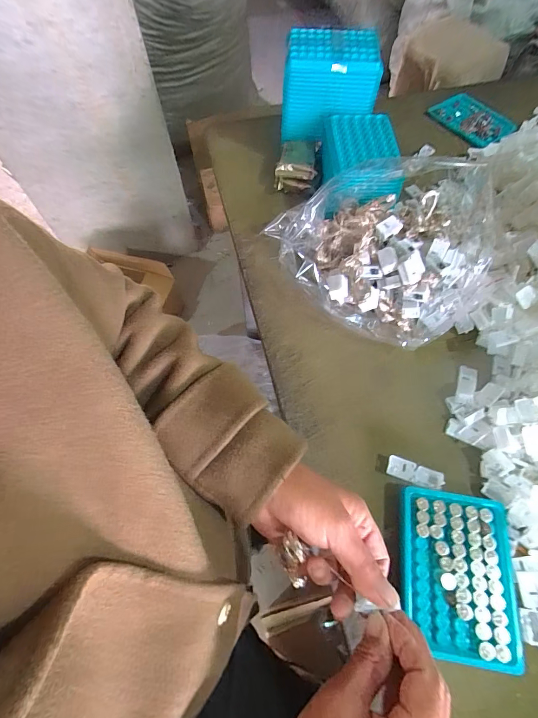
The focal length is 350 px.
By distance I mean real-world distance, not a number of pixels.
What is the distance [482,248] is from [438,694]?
15.87 inches

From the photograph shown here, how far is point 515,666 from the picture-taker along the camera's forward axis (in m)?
0.28

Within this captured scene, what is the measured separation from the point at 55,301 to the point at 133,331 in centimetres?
12.3

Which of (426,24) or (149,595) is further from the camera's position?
(426,24)

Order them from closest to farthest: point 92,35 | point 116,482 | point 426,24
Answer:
1. point 116,482
2. point 92,35
3. point 426,24

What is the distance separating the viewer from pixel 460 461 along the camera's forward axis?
36.8cm

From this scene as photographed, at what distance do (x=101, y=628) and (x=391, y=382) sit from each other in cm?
33.7

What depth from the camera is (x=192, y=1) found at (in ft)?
3.08

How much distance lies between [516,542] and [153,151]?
3.656 ft

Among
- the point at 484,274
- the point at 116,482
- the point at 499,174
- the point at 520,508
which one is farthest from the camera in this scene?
the point at 499,174

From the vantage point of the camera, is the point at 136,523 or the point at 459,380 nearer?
the point at 136,523

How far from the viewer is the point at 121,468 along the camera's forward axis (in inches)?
7.27

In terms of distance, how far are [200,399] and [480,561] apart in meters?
0.29

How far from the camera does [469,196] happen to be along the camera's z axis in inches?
19.53

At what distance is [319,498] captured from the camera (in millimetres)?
248

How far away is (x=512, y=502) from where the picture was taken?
1.086 feet

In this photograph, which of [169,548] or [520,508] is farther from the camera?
[520,508]

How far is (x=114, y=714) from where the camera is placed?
0.18 m

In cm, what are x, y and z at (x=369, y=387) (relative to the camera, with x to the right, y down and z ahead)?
(11.5, 3.2, 40.0)

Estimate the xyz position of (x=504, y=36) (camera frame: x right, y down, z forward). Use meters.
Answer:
(0.828, -1.132, 1.218)

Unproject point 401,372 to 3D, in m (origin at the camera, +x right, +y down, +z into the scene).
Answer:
(0.155, 0.015, 0.405)

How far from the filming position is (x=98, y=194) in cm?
103.3

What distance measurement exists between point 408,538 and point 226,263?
1172mm
